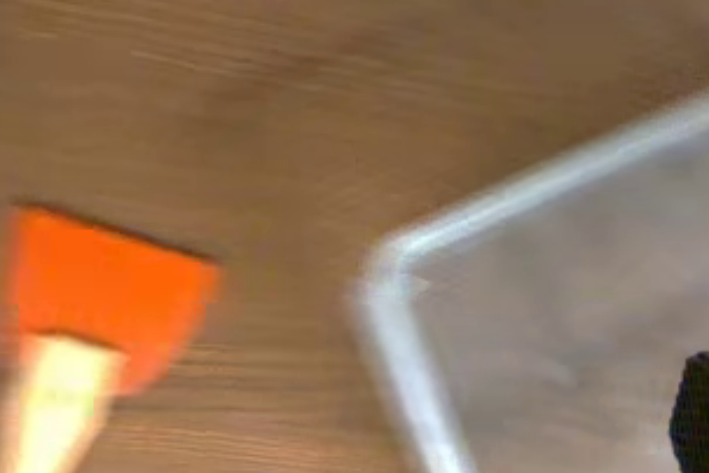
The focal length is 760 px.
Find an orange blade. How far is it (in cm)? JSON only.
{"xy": [108, 289], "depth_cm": 35.9}
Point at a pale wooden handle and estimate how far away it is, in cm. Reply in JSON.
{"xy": [62, 392], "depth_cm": 33.6}
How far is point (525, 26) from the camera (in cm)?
44.5
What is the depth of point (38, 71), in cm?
38.7
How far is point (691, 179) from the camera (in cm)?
43.6
